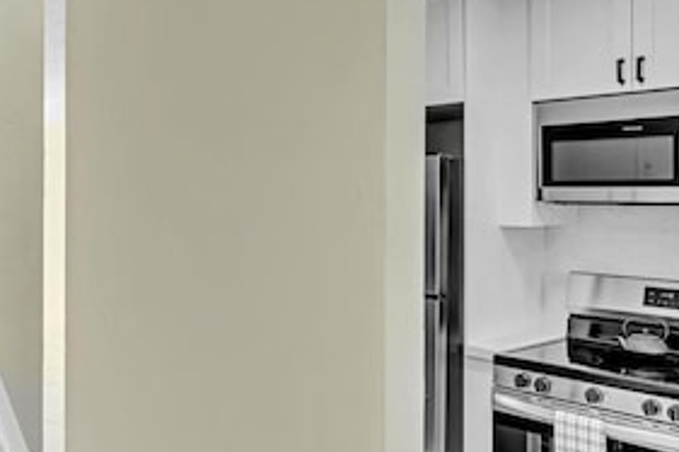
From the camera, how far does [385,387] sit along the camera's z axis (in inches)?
87.2

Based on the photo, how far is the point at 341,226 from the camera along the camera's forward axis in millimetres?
2291

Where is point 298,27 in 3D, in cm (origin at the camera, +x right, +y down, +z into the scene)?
(-13, -57, 238)

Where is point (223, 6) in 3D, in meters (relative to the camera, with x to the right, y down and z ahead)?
(-0.38, -0.71, 2.62)

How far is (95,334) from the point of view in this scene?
3197mm

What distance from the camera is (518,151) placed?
361cm

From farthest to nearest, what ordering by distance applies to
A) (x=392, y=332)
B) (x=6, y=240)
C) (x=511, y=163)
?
(x=511, y=163)
(x=392, y=332)
(x=6, y=240)

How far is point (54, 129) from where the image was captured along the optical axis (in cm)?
797

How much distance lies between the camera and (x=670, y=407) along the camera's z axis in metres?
2.96

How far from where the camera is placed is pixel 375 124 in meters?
2.19

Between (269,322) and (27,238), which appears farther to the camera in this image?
(269,322)

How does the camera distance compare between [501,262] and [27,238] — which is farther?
[501,262]

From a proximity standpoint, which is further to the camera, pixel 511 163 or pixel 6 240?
pixel 511 163

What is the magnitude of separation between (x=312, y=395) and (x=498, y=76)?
5.79 ft

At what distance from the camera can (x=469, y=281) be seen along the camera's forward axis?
11.6 feet

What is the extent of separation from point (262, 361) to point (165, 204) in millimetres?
705

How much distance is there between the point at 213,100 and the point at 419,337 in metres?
1.01

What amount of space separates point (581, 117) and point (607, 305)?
82cm

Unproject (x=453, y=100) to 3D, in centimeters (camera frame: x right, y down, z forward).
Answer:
(44, -52, 353)

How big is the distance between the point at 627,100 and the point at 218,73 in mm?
1599

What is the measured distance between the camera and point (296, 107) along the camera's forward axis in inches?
94.6

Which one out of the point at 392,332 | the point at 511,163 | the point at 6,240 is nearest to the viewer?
the point at 6,240

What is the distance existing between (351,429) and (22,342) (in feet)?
4.20
